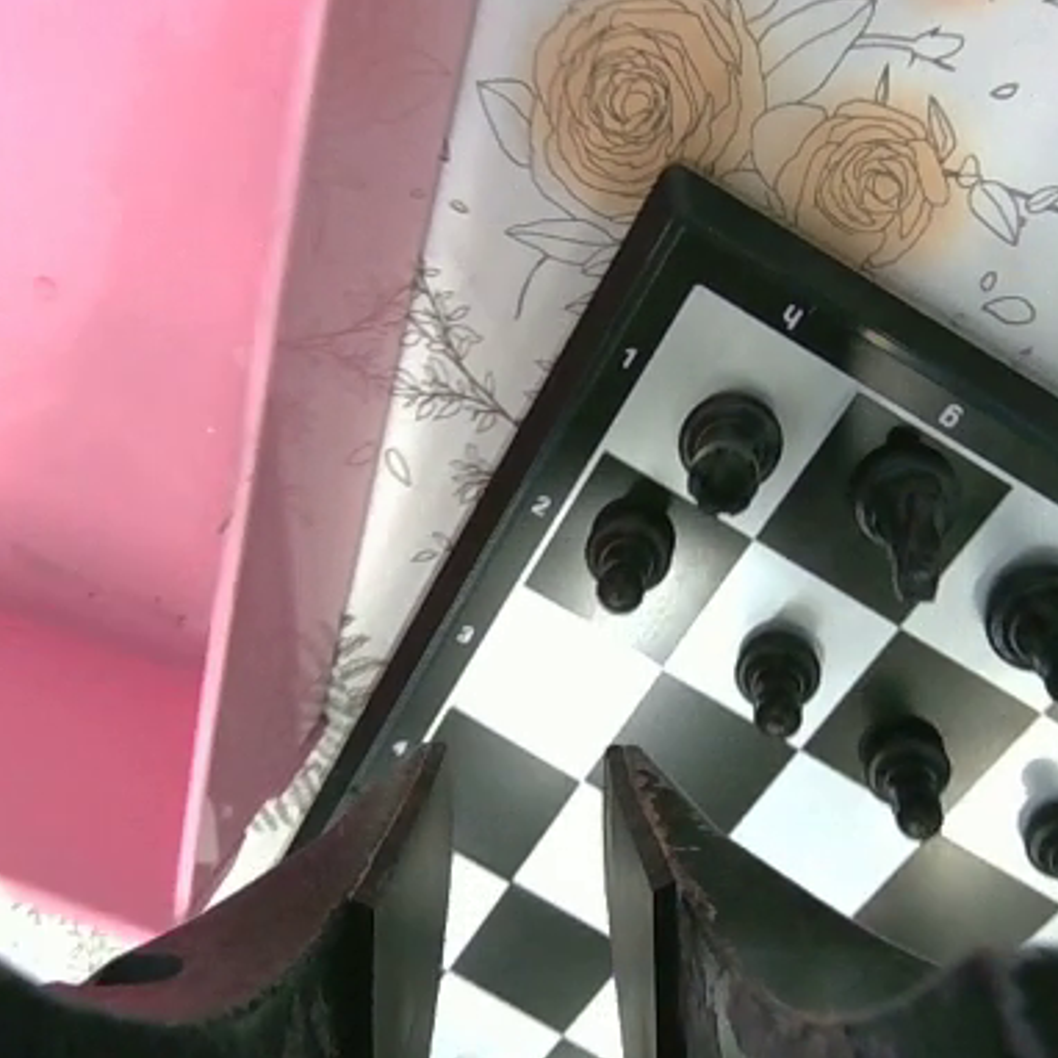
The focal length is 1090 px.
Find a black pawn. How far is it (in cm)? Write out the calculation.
Pixel: (904, 763)
Edges: (870, 790), (950, 770)
Span in the image = √((950 − 870)² + (790 − 770)²) = 82 px
Real span ≈ 1.5 cm
Distance from the camera = focal length × real span / span in the image = 1090 × 1.5 / 82 = 19.9 cm
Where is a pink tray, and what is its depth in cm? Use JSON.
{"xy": [26, 253], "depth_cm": 21.4}
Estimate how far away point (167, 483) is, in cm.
22.9
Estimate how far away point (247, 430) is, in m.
0.145
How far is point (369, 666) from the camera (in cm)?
24.3
